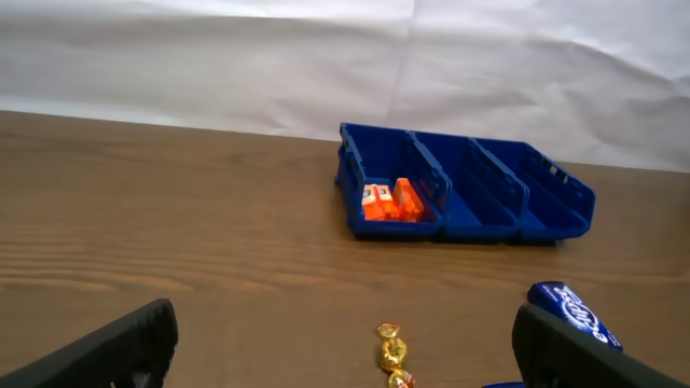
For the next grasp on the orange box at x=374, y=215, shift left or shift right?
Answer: right
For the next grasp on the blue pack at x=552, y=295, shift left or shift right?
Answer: right
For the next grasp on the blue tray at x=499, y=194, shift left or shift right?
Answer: right
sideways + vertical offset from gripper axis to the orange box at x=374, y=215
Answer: 0.024 m right and 0.127 m down
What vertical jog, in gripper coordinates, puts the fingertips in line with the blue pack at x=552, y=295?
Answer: 0.161 m down
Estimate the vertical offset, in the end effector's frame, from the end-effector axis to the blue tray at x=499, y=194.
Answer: 0.120 m down
